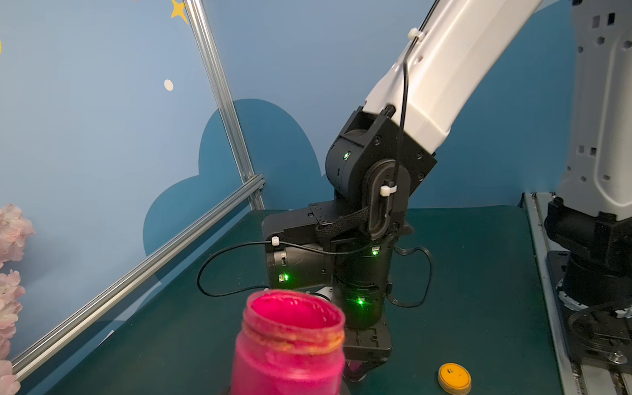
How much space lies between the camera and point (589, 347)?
0.338m

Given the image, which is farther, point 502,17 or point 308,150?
point 308,150

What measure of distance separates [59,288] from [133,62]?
1.497ft

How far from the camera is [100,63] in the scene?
0.531 meters

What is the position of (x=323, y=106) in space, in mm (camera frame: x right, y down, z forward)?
(11, -201, 719)

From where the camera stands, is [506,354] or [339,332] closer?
[339,332]

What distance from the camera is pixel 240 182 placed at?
2.853ft

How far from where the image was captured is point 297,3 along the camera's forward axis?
65.3cm

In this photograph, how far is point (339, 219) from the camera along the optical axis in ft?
0.776

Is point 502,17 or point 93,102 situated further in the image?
point 93,102

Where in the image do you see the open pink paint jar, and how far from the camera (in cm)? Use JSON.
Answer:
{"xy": [288, 370], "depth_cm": 6.2}

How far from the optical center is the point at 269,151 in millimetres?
830

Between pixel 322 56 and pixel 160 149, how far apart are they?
424mm

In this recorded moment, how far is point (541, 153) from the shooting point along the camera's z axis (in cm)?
61.6

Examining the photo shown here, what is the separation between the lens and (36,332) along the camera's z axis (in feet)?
1.351

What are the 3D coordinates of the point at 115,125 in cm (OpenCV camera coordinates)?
(-41.8, -14.0, 55.0)

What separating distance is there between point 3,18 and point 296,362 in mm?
666

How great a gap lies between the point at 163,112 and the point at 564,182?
72.4cm
